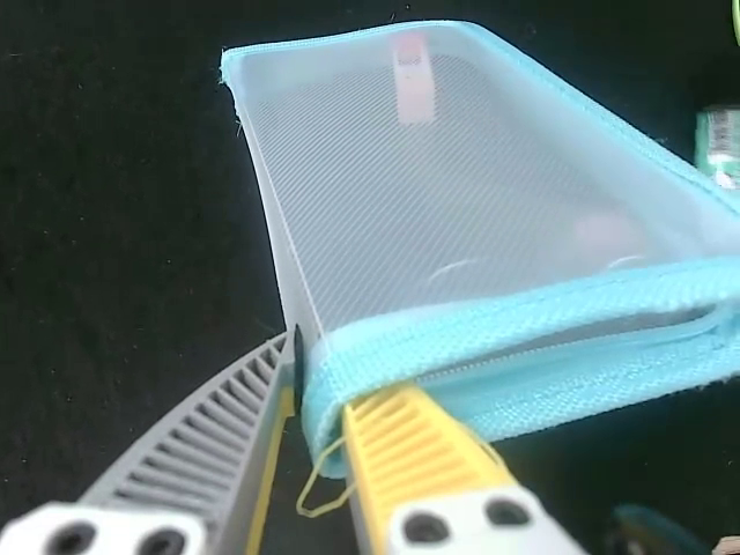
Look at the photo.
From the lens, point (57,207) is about 0.28 m away.
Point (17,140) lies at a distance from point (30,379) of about 0.13 m.
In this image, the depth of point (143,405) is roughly 0.27 m.
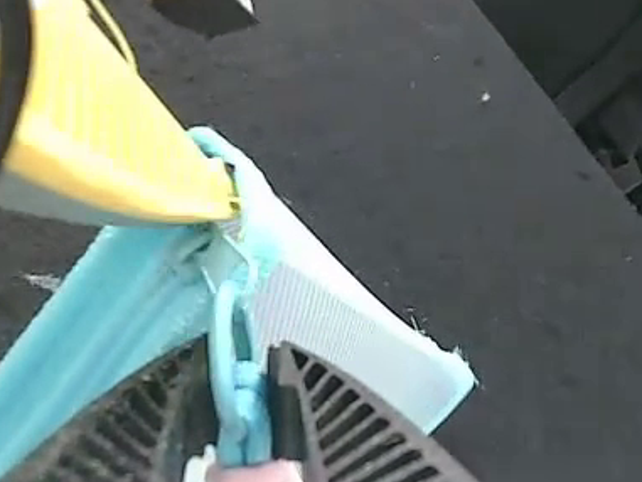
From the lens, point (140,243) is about 0.15 m away.
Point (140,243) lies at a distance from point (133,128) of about 0.04 m.
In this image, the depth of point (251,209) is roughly 0.15 m.
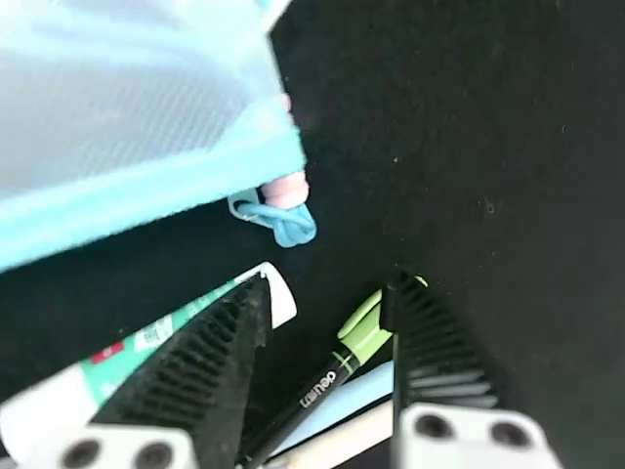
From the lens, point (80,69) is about 0.12 m away.
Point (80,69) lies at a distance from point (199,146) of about 0.04 m.
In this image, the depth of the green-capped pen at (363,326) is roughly 0.16 m.
